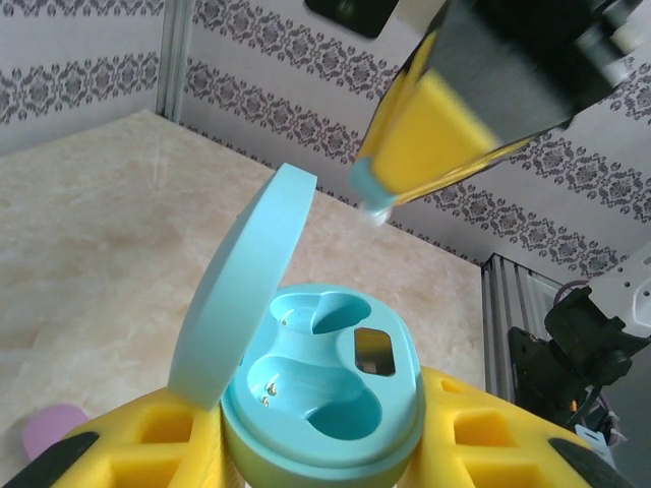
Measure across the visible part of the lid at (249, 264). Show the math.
Real span: about 4.8 cm
Edge pixels: (183, 397), (297, 169)
Span in pixels = sqrt((297 - 183)^2 + (397 - 169)^2) = 255 px
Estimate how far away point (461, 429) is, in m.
0.07
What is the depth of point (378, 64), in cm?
67.4
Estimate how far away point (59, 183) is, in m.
0.53
